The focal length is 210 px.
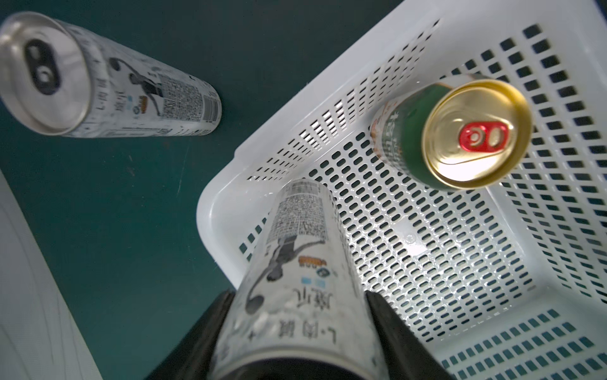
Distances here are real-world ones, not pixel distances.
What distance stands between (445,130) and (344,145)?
4.75 inches

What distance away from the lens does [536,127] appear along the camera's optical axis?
0.136 meters

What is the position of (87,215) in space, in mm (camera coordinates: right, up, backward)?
(-292, -41, -291)

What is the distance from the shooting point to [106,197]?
28.1cm

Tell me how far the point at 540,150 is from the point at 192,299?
39.7 centimetres

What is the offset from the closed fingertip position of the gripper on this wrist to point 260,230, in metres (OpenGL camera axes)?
(-0.038, 0.009, -0.104)

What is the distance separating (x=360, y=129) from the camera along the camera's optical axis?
0.224 m

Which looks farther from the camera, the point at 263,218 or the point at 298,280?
the point at 263,218

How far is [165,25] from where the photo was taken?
22.9 centimetres

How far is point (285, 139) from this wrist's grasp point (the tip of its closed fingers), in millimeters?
91

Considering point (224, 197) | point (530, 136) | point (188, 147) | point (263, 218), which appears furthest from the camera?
point (188, 147)

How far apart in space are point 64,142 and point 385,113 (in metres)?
0.385

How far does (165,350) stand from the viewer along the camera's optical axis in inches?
12.78

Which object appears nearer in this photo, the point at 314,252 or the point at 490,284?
the point at 314,252

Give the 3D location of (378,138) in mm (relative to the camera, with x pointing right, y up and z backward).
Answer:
(65, 36, -178)

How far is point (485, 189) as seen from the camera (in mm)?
220

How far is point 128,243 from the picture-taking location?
0.958 ft

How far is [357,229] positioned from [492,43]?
0.602ft

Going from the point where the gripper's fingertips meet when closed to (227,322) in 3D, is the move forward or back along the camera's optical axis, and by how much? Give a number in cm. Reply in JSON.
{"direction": "back", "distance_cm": 2.7}

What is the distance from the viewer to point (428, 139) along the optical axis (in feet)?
0.384

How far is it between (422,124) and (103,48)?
0.577 feet

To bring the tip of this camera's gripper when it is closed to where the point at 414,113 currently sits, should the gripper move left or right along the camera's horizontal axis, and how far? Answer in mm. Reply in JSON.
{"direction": "right", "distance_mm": 66}

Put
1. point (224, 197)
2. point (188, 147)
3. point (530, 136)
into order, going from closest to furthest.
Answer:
point (530, 136) < point (224, 197) < point (188, 147)

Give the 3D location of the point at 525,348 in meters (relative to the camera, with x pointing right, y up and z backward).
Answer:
(0.242, -0.166, -0.228)

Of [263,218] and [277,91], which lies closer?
[263,218]

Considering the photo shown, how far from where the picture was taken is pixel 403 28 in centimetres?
11.7

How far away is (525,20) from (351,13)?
13.7 cm
